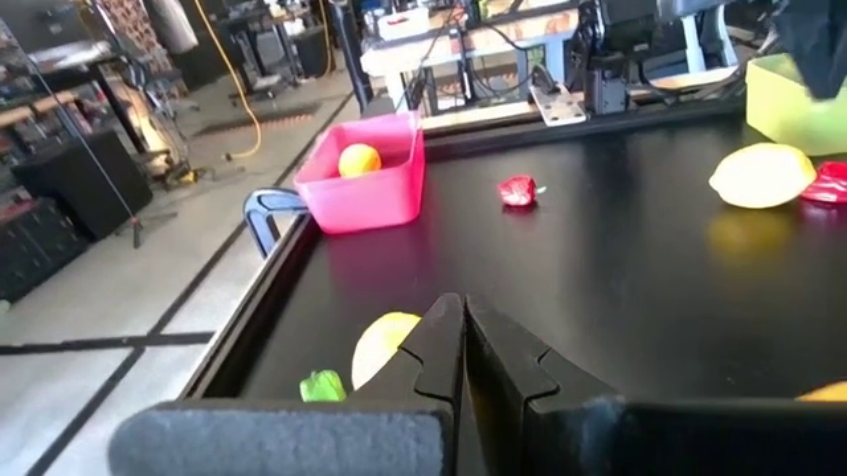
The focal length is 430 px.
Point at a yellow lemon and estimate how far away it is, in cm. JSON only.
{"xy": [360, 160], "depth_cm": 53.4}
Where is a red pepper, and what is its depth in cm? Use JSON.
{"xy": [516, 189], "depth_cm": 43.6}
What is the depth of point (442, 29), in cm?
150.4
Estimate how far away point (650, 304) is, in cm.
29.8
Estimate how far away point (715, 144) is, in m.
0.464
